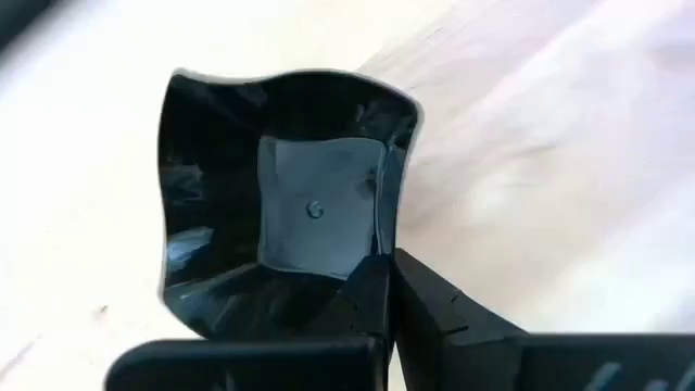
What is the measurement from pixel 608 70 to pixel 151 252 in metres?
0.226

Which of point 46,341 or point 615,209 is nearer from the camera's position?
point 615,209

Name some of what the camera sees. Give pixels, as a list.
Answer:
- glossy black square mini plate [285,206]

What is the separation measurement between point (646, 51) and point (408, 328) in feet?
0.533

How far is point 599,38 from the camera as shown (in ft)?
0.490

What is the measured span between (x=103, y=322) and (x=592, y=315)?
0.785ft

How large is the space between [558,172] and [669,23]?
0.075 metres

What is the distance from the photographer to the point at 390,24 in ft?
0.502

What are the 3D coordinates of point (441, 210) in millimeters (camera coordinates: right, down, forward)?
(42, 5, 161)

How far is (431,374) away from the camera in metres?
0.065

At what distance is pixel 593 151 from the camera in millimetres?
155

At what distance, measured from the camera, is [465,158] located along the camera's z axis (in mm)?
158

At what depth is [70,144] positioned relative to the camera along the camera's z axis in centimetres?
16.7

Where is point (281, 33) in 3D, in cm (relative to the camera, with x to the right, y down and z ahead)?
(-3.1, -7.4, 15.6)

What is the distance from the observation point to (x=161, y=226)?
0.169m

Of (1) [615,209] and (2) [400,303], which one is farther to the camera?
(1) [615,209]

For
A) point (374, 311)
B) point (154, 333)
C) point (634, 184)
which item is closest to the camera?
point (374, 311)

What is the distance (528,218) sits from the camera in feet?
0.524
